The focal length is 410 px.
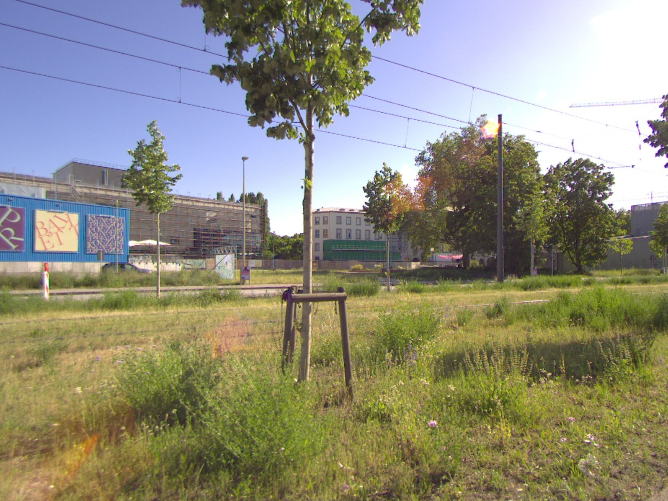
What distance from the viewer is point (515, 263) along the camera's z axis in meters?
45.1

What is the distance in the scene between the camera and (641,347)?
5.92 meters

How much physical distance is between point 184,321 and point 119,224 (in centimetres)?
4980

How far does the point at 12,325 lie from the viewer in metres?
8.20

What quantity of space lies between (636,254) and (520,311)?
256ft

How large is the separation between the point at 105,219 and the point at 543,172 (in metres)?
52.7

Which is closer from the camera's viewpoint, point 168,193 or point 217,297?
point 217,297

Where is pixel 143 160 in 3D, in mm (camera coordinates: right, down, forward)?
(-6771, -3076, 14773)

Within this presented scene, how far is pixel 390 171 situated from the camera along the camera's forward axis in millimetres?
19990

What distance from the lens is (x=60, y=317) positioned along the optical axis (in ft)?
31.7

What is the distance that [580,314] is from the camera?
922cm

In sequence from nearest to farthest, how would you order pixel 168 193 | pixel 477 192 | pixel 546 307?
pixel 546 307 < pixel 168 193 < pixel 477 192

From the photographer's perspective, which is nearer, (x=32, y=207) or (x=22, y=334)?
(x=22, y=334)

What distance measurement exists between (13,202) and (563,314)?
52.1 metres

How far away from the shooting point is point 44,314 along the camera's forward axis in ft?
33.5

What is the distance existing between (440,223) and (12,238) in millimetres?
52723

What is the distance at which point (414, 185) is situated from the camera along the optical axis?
64.0 metres

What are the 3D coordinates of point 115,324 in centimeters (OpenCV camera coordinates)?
(-452, 148, 861)

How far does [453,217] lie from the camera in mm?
52282

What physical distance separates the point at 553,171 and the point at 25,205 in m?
60.0

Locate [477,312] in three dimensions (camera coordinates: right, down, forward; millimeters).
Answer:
(3683, 1525, 10536)

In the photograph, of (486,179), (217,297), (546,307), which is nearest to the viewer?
(546,307)

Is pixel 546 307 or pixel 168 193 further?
pixel 168 193
